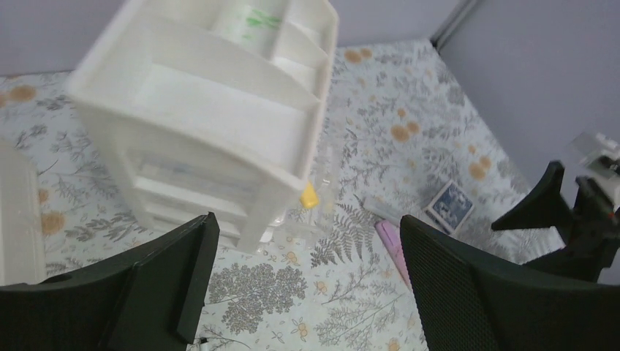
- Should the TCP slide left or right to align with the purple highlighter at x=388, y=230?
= right
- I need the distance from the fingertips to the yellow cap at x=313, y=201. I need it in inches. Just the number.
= 9.8
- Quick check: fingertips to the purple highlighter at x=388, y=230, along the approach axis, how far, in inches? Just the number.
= 7.1
